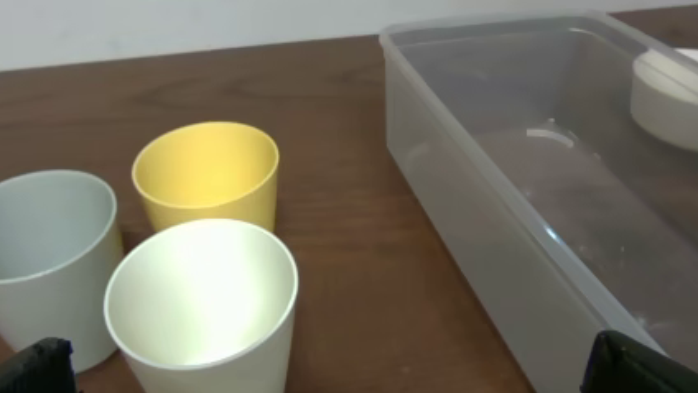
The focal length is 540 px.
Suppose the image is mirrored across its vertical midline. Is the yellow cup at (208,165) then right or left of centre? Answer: Right
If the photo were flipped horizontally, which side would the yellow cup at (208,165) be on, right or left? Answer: Right
